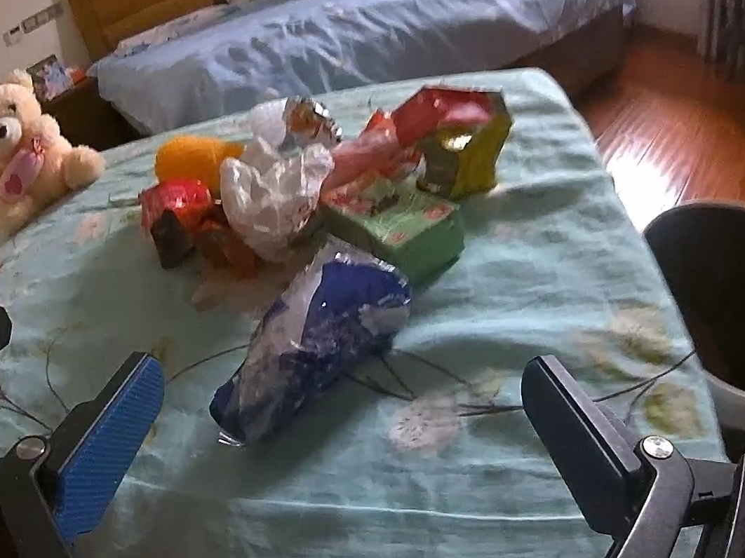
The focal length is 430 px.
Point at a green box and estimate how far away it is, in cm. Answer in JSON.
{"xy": [395, 228], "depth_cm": 23.7}
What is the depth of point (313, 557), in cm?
13.0
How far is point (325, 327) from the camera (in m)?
0.177
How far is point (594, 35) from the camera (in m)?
1.239
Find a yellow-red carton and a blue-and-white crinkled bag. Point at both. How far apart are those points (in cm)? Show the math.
Yellow-red carton: at (465, 140), depth: about 26.9 cm
Blue-and-white crinkled bag: at (318, 340), depth: about 17.4 cm
Offset across the image: about 13.8 cm
Depth offset = 26.9 - 17.4 = 9.5 cm
Straight-line distance = sqrt(offset across the image^2 + depth offset^2) = sqrt(13.8^2 + 9.5^2) = 16.8 cm
